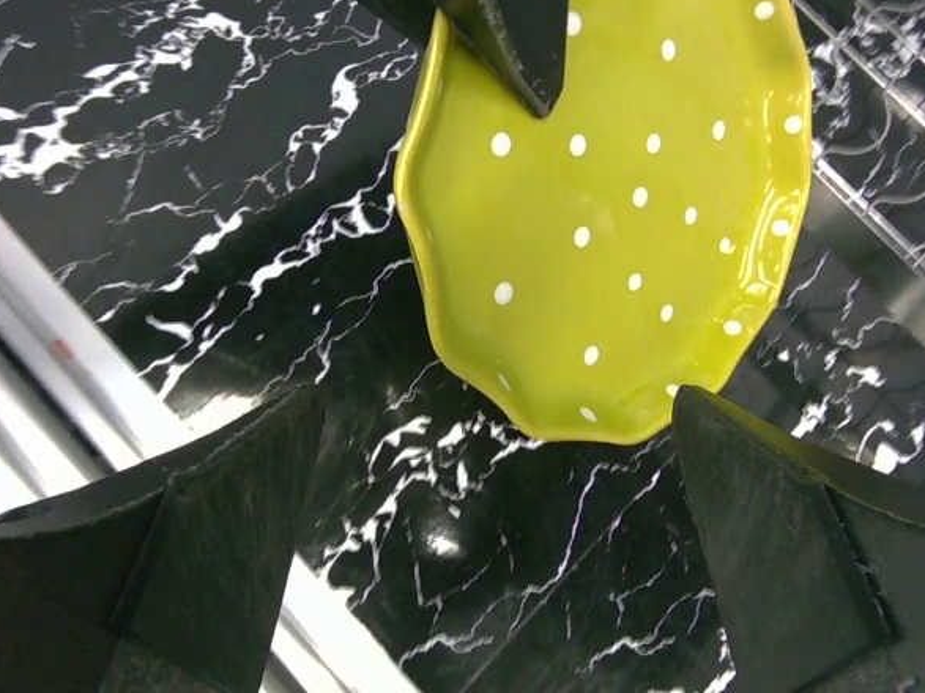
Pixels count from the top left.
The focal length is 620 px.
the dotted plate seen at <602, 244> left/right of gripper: right
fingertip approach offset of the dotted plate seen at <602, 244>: 3 inches
